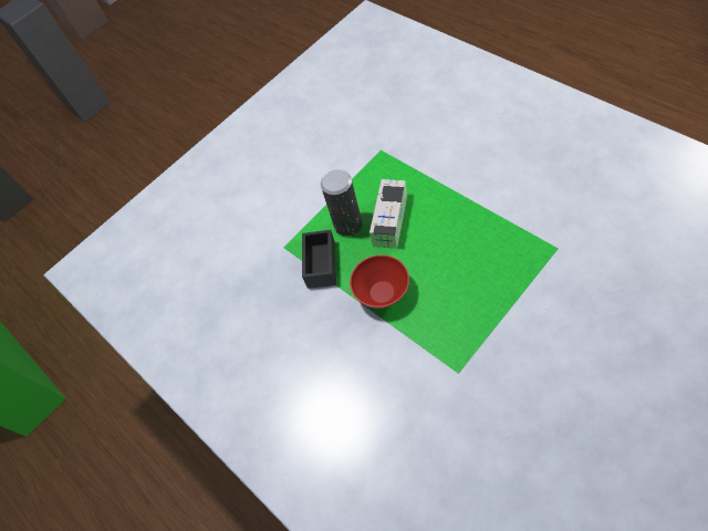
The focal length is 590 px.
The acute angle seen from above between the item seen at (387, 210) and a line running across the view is 78°.
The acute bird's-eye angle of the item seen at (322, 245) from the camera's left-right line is 87°.
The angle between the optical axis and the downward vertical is 32°.
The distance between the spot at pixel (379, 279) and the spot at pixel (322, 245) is 13.1 cm.
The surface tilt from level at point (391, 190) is 0°.
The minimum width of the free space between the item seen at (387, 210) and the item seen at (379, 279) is 4.1 cm.
